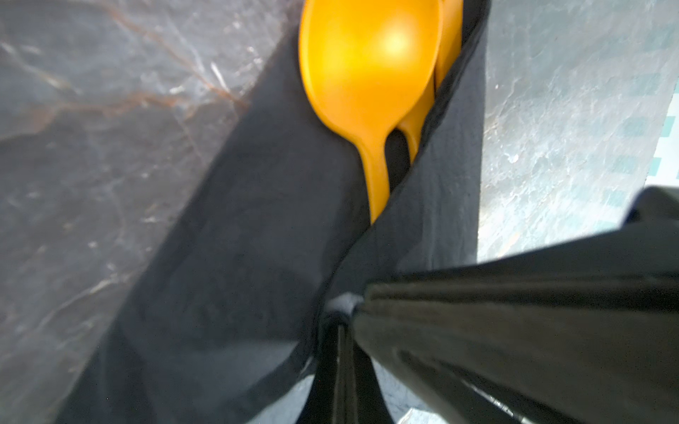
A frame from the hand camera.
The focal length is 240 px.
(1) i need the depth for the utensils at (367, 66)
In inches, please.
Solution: The range from the camera to the utensils at (367, 66) is 2.6 inches.
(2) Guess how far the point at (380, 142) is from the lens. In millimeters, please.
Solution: In camera coordinates, the point at (380, 142) has a depth of 74 millimeters.
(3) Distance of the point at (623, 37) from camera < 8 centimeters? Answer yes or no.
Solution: No
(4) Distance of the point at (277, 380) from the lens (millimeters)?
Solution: The camera is separated from the point at (277, 380) by 83 millimeters.
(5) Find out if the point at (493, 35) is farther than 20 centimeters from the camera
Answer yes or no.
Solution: No
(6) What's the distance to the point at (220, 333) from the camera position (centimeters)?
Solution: The point at (220, 333) appears at a camera distance of 6.9 centimeters.
